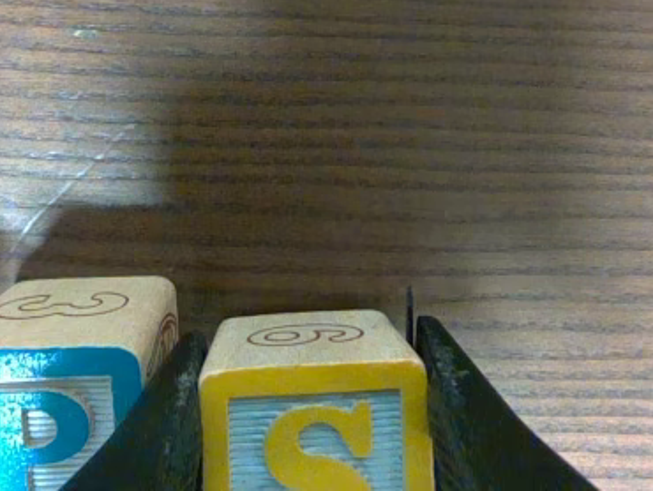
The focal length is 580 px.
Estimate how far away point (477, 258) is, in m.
0.11
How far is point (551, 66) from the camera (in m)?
0.10
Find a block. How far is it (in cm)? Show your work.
Position in the image: (313, 375)
Edges: (202, 400), (426, 400)
Span in the image = 426 − 202 = 224 px
Actual span ≈ 2.9 cm
Distance = focal length × actual span / span in the image = 580 × 2.9 / 224 = 7.5 cm
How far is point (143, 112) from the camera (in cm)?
10.1
